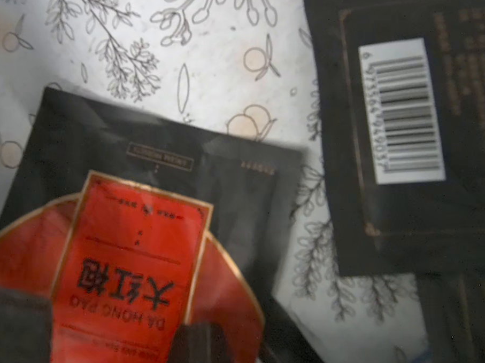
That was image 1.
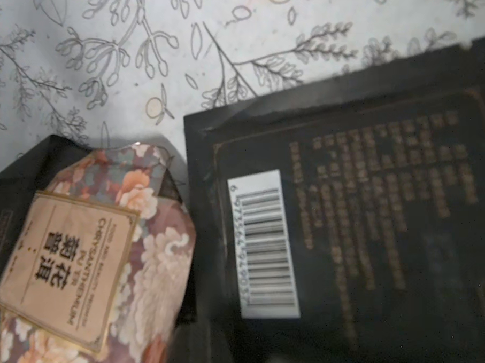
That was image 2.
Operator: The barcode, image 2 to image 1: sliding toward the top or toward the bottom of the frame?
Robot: toward the top
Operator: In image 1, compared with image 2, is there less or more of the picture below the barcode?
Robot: more
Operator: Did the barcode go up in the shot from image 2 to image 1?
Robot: yes
